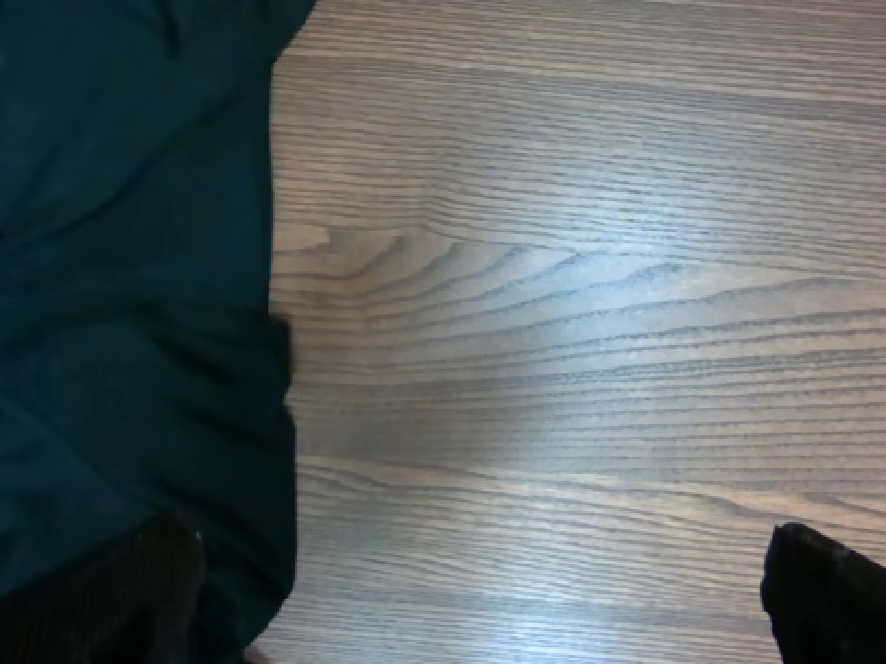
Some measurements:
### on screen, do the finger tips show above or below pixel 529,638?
above

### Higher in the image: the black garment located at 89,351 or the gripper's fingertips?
the black garment located at 89,351

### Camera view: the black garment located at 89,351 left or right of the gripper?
left

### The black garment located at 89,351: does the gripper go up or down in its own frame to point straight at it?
down

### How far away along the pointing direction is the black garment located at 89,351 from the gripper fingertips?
193mm

